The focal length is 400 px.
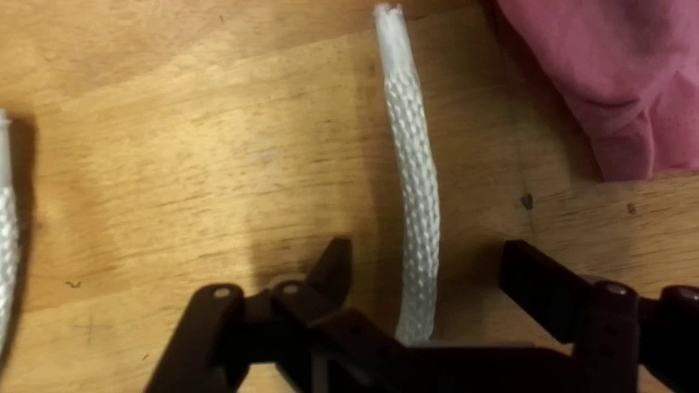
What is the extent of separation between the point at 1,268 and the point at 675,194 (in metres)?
0.26

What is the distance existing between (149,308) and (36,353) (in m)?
0.05

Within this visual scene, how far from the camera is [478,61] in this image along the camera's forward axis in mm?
154

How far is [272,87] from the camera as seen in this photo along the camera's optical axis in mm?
154

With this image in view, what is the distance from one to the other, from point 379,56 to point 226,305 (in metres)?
0.10

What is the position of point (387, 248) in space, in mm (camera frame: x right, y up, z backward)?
(15, -20, -162)

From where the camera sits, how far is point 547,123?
15.7cm

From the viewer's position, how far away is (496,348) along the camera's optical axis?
0.10m

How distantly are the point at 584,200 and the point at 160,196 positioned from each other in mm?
169

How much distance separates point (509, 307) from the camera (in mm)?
165

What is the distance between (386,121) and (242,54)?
0.199ft

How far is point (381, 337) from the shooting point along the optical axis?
9.0cm

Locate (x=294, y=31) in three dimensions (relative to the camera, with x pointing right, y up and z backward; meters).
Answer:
(-0.022, 0.064, -0.152)

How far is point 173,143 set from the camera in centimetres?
15.5

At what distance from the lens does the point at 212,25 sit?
0.15 m

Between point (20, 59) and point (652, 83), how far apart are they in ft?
0.74

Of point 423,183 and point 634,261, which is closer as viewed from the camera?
point 423,183

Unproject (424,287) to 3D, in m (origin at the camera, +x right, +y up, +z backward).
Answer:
(0.028, -0.033, -0.150)

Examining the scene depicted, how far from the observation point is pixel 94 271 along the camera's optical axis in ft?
0.53
